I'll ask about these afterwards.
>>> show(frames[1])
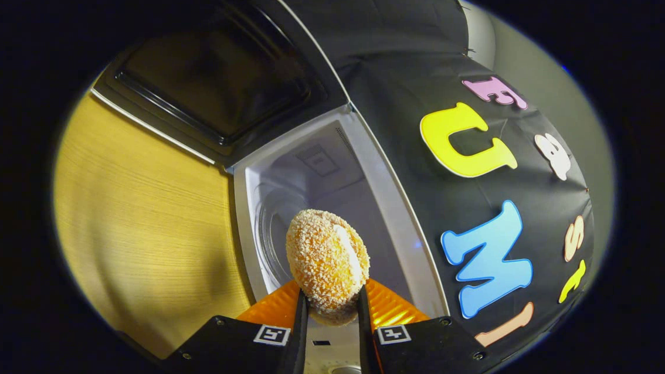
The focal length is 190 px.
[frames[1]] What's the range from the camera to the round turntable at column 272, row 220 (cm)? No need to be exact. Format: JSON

{"estimate_cm": 29}

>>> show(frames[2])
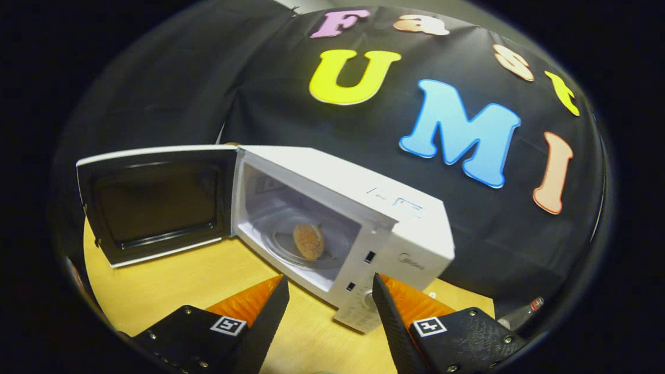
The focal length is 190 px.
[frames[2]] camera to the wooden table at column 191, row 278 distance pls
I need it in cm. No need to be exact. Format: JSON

{"estimate_cm": 24}

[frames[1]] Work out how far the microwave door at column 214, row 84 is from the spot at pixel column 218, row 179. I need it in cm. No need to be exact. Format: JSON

{"estimate_cm": 18}

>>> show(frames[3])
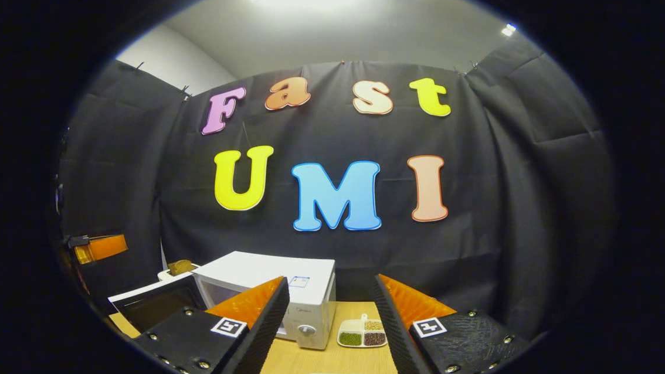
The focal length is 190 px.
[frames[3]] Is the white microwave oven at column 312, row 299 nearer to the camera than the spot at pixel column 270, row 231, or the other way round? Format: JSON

{"estimate": "white microwave oven at column 312, row 299"}

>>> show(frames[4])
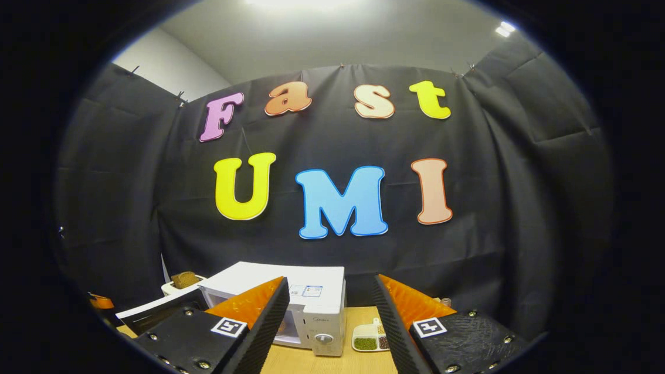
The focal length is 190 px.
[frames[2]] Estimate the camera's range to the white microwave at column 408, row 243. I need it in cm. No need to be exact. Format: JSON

{"estimate_cm": 19}

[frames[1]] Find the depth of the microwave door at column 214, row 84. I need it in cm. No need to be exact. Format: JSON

{"estimate_cm": 16}

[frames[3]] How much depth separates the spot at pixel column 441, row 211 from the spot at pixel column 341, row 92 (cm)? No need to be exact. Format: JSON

{"estimate_cm": 13}

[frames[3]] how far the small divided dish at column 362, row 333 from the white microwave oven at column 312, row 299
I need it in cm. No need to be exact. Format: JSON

{"estimate_cm": 28}

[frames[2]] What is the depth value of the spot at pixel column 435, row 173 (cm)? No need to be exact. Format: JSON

{"estimate_cm": 46}

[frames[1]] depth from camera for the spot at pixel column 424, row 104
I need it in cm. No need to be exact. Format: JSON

{"estimate_cm": 54}

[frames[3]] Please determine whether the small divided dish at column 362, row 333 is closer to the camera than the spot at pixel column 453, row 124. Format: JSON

{"estimate": true}

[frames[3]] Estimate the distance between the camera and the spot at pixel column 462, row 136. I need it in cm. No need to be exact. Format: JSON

{"estimate_cm": 67}

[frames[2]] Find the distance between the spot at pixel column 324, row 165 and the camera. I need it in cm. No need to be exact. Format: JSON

{"estimate_cm": 39}

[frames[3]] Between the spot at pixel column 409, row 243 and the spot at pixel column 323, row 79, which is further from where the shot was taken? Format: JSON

{"estimate": "spot at pixel column 323, row 79"}

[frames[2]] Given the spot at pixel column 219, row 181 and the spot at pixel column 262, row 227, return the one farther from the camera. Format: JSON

{"estimate": "spot at pixel column 262, row 227"}

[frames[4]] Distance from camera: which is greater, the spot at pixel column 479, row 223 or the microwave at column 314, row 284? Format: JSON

{"estimate": "spot at pixel column 479, row 223"}

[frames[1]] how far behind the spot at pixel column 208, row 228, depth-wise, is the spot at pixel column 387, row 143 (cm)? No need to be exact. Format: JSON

{"estimate_cm": 32}

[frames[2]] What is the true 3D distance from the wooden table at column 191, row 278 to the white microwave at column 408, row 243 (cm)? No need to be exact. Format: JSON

{"estimate_cm": 39}

